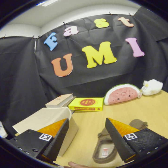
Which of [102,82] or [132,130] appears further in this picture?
[102,82]

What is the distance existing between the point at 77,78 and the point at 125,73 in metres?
0.576

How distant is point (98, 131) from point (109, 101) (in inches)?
11.69

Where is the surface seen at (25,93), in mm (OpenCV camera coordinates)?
(-802, 140, 781)

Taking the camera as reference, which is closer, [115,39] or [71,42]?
[115,39]

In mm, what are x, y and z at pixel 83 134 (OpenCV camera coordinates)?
(-9, 279, 286)

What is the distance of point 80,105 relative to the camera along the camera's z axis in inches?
21.56

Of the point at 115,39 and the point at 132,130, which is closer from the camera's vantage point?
the point at 132,130

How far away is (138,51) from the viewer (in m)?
0.628

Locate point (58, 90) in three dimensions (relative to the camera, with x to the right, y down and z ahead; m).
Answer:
(-0.362, 0.099, 1.029)

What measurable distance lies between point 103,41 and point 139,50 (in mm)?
467

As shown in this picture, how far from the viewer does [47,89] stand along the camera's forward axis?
3.537ft

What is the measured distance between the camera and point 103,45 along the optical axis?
2.535ft

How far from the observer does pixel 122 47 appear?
2.296ft

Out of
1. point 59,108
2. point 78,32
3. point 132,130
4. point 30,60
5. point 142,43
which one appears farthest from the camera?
point 30,60

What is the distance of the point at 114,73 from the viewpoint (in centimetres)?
78.9

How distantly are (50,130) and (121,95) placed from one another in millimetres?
524

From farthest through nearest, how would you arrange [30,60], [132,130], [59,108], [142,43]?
[30,60] → [142,43] → [59,108] → [132,130]

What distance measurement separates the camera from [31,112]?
2.503 ft

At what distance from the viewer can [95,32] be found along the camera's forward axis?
77.0cm

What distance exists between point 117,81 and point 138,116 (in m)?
0.573

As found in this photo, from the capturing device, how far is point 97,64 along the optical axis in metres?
0.845

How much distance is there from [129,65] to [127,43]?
0.330 metres
